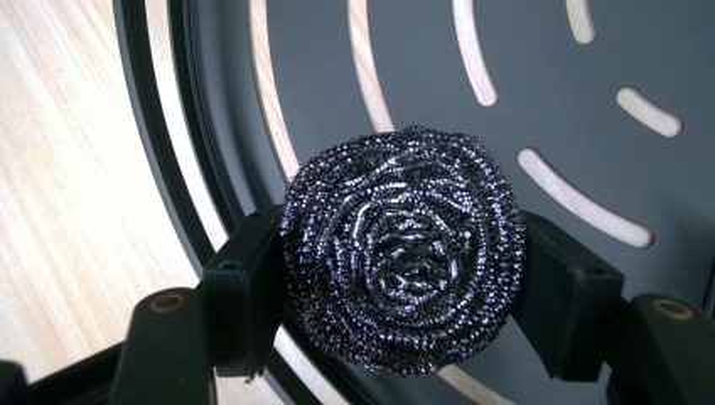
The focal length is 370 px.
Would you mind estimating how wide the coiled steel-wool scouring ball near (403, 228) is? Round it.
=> 5 cm
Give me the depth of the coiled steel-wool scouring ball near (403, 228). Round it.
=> 6 cm
